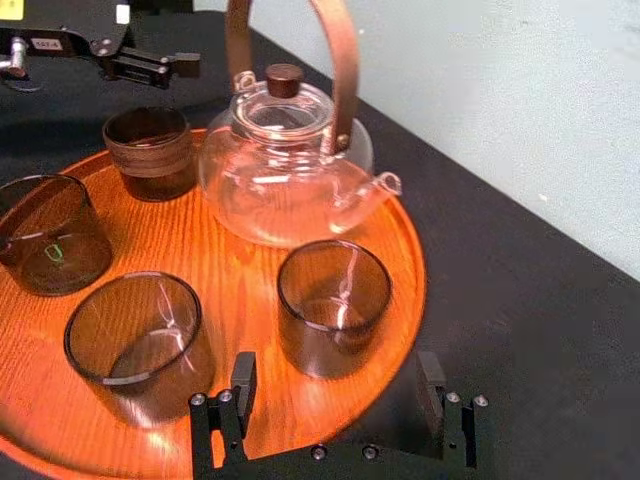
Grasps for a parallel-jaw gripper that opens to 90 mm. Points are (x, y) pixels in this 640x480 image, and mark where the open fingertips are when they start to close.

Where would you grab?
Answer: [[261, 299], [401, 317]]

